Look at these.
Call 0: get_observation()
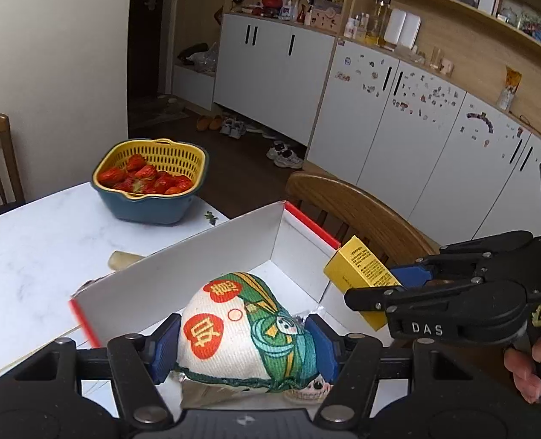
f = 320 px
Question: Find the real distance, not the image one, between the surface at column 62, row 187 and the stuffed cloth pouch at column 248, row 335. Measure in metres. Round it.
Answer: 1.36

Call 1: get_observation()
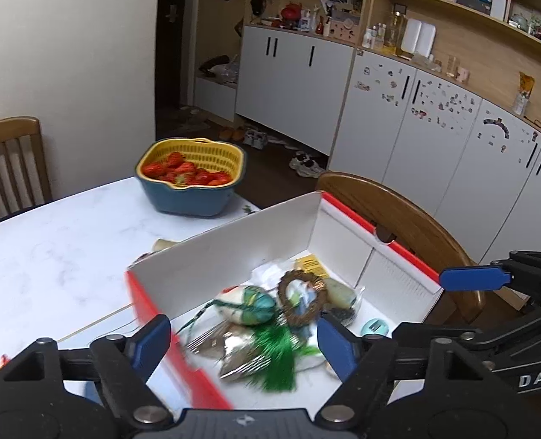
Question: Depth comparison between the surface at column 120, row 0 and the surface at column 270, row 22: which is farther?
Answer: surface at column 270, row 22

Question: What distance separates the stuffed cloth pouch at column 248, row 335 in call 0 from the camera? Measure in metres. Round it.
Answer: 0.13

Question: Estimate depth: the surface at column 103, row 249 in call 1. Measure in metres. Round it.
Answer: 0.43

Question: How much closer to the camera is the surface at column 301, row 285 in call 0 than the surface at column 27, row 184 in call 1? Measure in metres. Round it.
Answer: 0.47

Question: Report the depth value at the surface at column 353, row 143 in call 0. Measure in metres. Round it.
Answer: 1.95

